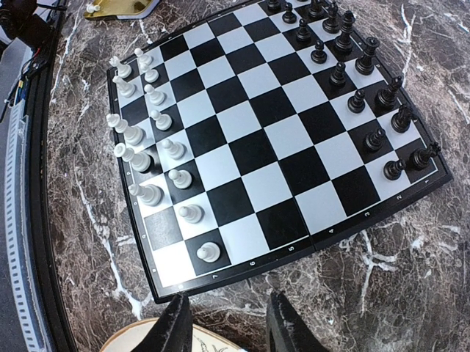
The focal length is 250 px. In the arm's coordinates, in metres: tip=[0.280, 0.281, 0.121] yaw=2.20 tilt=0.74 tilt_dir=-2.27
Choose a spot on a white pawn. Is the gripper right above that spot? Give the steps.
White pawn: at (181, 179)
Spot straight below the gripper: (255, 276)
Offset right in the picture ≈ -0.059 m
Offset up in the picture ≈ 0.077 m
Picture right, in the arm's axes = (cos(yaw), sin(yaw)) = (cos(2.20), sin(2.20)) = (-0.589, 0.808)
Picture up, in the arm's axes = (-sin(yaw), cos(yaw)) = (-0.808, -0.589)
Move = offset right * picture right + offset up * picture up = -0.059 * (-0.589, 0.808) + 0.077 * (-0.808, -0.589) = (-0.027, -0.093) m
New position = tip + move = (0.280, 0.281) + (-0.027, -0.093) = (0.253, 0.188) m
Length of the move = sqrt((-0.027)^2 + (-0.093)^2) = 0.097 m
Lined up (within 0.02 m)? 0.097 >= 0.02, so no
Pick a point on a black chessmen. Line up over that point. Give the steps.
Black chessmen: at (364, 65)
Spot straight below the gripper: (255, 276)
Offset right in the picture ≈ 0.108 m
Offset up in the picture ≈ 0.172 m
Picture right, in the arm's axes = (cos(yaw), sin(yaw)) = (cos(2.20), sin(2.20)) = (-0.589, 0.808)
Picture up, in the arm's axes = (-sin(yaw), cos(yaw)) = (-0.808, -0.589)
Move = offset right * picture right + offset up * picture up = 0.108 * (-0.589, 0.808) + 0.172 * (-0.808, -0.589) = (-0.203, -0.014) m
New position = tip + move = (0.280, 0.281) + (-0.203, -0.014) = (0.077, 0.267) m
Length of the move = sqrt((-0.203)^2 + (-0.014)^2) = 0.203 m
Lined up to begin with (within 0.02 m)? 0.203 >= 0.02, so no
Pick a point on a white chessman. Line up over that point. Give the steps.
White chessman: at (150, 193)
Spot straight below the gripper: (255, 276)
Offset right in the picture ≈ -0.086 m
Offset up in the picture ≈ 0.067 m
Picture right, in the arm's axes = (cos(yaw), sin(yaw)) = (cos(2.20), sin(2.20)) = (-0.589, 0.808)
Picture up, in the arm's axes = (-sin(yaw), cos(yaw)) = (-0.808, -0.589)
Move = offset right * picture right + offset up * picture up = -0.086 * (-0.589, 0.808) + 0.067 * (-0.808, -0.589) = (-0.003, -0.109) m
New position = tip + move = (0.280, 0.281) + (-0.003, -0.109) = (0.277, 0.172) m
Length of the move = sqrt((-0.003)^2 + (-0.109)^2) = 0.109 m
Lined up to begin with (within 0.02 m)? 0.109 >= 0.02, so no
